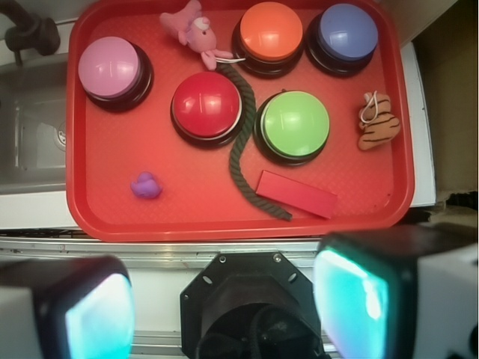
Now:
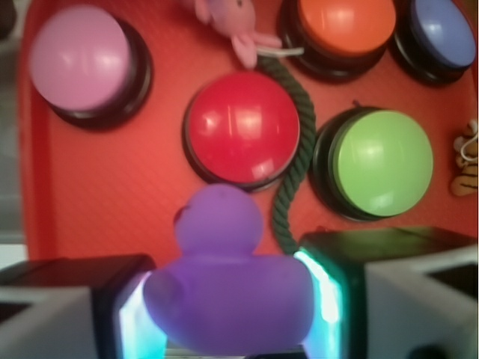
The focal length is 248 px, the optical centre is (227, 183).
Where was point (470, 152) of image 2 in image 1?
[368, 117]
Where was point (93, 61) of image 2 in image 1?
[117, 68]
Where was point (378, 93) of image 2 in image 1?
[299, 84]
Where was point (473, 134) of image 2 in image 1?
[367, 103]
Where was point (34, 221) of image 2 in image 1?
[75, 169]
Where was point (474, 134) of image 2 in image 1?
[367, 103]
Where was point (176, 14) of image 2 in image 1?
[167, 39]
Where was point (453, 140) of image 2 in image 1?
[358, 111]
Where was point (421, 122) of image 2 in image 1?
[332, 101]
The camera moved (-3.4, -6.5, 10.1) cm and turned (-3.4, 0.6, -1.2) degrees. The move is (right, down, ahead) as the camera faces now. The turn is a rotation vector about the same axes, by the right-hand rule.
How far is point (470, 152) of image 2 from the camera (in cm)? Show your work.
Match in image 1: (368, 117)
Lens distortion: too large to triangulate
Estimated depth: about 18.1 cm
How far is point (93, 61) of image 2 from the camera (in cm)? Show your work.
Match in image 1: (117, 68)
Lens distortion: too large to triangulate
Estimated depth: about 15.5 cm
